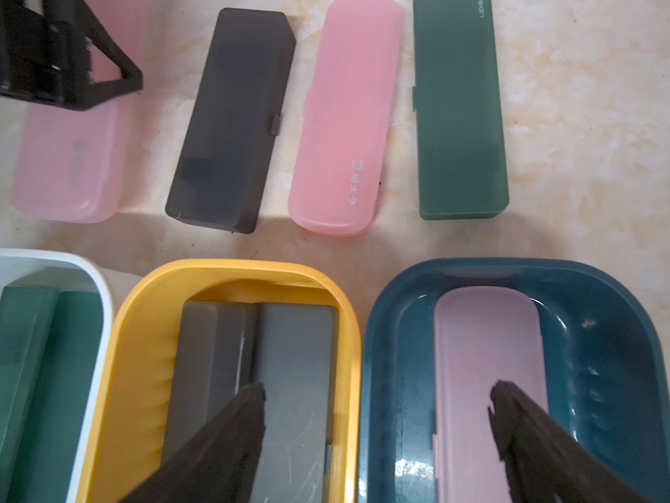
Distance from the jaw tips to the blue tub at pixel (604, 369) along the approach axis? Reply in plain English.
Roughly 0.073 m.
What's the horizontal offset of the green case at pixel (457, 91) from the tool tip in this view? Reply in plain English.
Something like 0.066 m right.
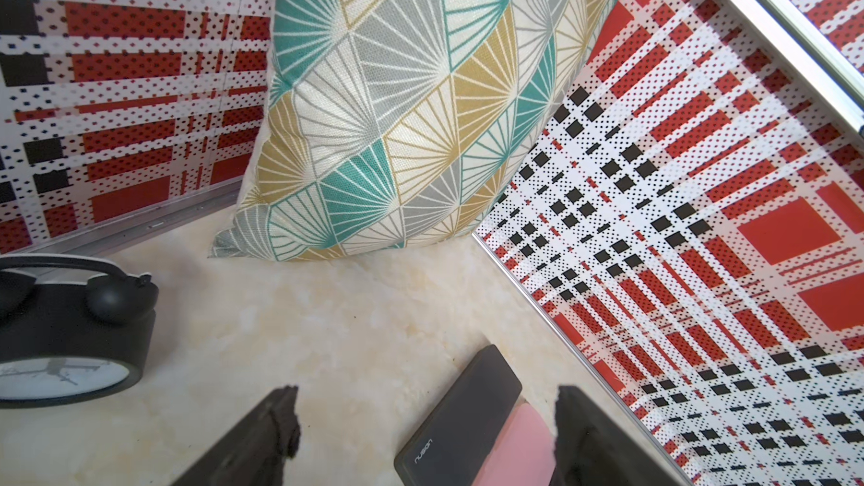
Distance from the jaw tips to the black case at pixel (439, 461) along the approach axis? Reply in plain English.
Roughly 0.123 m.
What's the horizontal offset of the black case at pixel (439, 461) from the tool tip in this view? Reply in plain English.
Something like 0.016 m right.
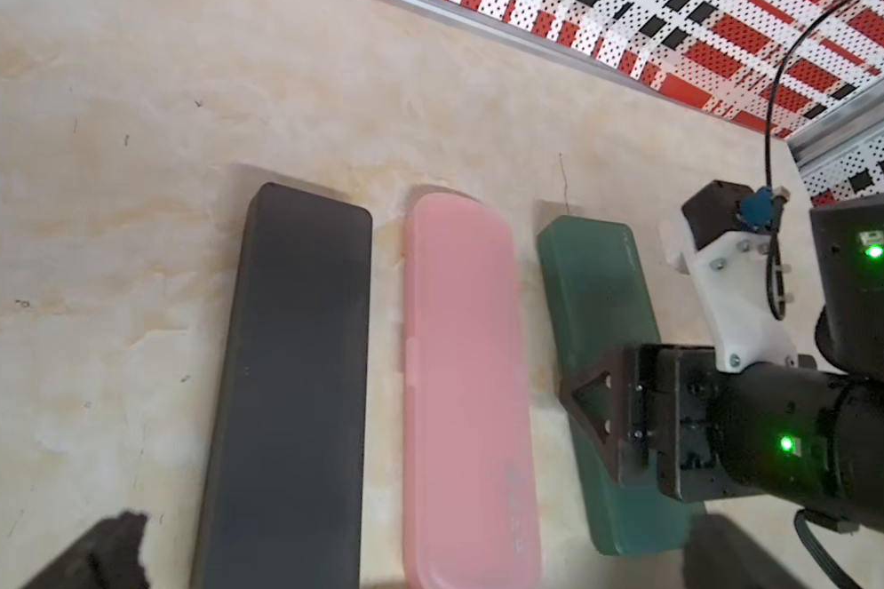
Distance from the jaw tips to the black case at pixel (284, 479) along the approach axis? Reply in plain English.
Roughly 0.122 m.
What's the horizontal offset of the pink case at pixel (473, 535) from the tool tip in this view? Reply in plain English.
Something like 0.033 m right.
